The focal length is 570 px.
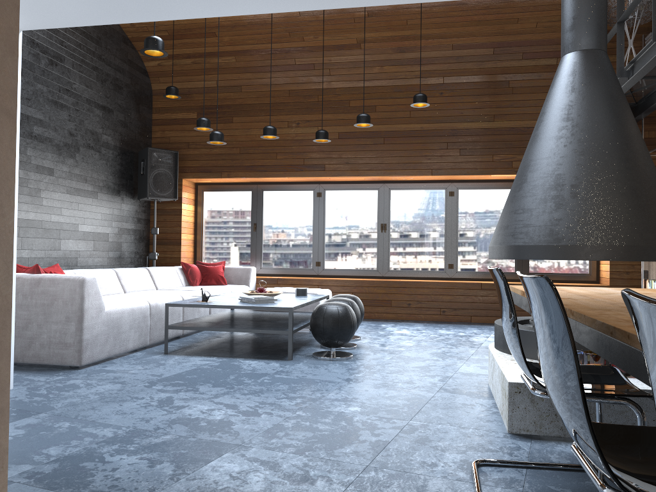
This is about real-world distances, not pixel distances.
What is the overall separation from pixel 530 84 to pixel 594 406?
5.70 meters

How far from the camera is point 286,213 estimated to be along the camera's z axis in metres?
8.52

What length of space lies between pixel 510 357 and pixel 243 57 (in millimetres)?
5983

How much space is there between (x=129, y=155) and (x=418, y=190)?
13.4 feet

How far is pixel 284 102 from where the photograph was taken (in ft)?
26.5

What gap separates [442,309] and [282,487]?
576 cm

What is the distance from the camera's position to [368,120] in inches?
241

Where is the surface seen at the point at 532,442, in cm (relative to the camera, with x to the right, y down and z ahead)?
(95, 92, 264)

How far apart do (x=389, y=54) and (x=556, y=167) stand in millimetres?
4644

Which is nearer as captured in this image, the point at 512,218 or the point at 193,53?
the point at 512,218

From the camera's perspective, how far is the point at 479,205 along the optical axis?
7.99m

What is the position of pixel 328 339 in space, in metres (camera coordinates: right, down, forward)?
(0.00, 0.78, 4.68)

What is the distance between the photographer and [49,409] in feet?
10.1

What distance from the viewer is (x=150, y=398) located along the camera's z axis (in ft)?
11.0

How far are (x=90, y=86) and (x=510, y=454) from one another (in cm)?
648

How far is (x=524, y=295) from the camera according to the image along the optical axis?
2.29 metres

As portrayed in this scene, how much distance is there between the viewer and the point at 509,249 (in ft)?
11.6

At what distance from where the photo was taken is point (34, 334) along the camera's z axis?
4192mm

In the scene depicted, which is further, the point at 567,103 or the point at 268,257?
the point at 268,257

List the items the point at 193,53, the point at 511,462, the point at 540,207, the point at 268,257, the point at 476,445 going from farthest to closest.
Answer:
1. the point at 268,257
2. the point at 193,53
3. the point at 540,207
4. the point at 476,445
5. the point at 511,462

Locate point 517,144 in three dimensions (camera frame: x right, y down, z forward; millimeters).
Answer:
(2485, -1317, 7456)

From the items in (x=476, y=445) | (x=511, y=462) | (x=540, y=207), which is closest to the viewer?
(x=511, y=462)
